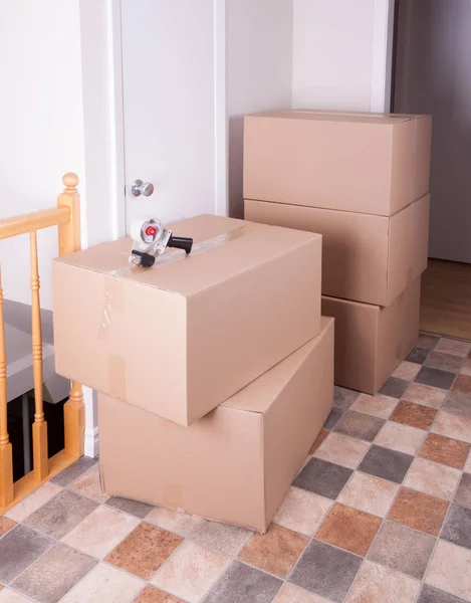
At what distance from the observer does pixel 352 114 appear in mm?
2984

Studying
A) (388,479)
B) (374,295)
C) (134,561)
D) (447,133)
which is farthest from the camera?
(447,133)

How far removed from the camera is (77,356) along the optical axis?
2.04 meters

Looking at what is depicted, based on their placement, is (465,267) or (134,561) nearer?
(134,561)

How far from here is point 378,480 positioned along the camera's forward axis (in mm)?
2297

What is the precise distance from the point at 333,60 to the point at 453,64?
1.37 metres

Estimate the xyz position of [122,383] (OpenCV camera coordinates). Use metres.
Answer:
(-0.31, 0.23, 1.95)

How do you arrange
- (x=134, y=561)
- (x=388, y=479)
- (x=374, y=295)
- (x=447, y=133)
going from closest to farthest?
(x=134, y=561)
(x=388, y=479)
(x=374, y=295)
(x=447, y=133)

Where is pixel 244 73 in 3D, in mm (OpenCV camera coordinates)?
(38, -958, 2967)

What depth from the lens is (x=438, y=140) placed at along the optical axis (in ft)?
14.4

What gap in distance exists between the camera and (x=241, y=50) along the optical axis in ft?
9.58

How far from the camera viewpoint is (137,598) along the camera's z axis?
180 cm

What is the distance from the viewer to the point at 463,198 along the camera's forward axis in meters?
4.43

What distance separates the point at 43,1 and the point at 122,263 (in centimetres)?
83

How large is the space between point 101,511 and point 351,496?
78 centimetres

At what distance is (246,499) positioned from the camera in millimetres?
2016

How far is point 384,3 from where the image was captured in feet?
9.98

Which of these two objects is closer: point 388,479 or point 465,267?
point 388,479

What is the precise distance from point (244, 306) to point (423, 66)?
3008mm

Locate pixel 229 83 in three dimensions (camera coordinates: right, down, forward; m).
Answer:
(-0.02, -0.89, 2.87)

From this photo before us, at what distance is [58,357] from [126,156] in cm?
70

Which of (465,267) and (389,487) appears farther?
(465,267)

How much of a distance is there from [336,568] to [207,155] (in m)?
1.63
